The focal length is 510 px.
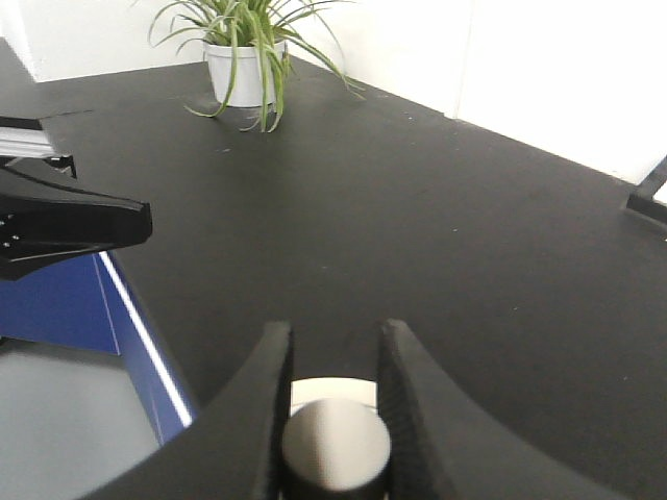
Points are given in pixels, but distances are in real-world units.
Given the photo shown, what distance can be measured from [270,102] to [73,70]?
0.55m

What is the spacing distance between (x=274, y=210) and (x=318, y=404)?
0.63 meters

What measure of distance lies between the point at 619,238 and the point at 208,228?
0.55 metres

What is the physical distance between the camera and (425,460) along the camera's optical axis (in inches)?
3.03

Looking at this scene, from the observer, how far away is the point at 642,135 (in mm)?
792

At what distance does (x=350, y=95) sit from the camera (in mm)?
1213

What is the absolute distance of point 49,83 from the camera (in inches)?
49.01

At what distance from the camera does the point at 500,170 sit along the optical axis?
86.1cm

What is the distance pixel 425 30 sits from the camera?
3.597 ft

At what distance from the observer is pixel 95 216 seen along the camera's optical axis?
0.27 meters

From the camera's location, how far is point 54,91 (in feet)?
3.94

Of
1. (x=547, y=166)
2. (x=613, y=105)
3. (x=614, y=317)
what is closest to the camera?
(x=614, y=317)

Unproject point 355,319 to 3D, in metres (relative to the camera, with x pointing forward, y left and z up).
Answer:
(0.534, -0.023, -0.090)

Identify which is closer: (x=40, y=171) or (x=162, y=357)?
(x=40, y=171)

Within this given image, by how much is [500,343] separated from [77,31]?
1.23 meters

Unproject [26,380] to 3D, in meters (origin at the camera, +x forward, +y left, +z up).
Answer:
(1.439, 0.855, -0.411)

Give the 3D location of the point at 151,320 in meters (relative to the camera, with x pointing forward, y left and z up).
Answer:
(0.530, 0.187, -0.090)

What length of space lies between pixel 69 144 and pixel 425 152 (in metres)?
0.64

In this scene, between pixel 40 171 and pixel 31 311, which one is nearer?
pixel 40 171

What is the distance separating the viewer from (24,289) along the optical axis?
1.34 m

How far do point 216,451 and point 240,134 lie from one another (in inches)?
37.68

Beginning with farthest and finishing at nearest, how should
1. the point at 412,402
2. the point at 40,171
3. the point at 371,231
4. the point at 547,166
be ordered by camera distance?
the point at 547,166
the point at 371,231
the point at 40,171
the point at 412,402

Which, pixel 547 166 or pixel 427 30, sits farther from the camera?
pixel 427 30
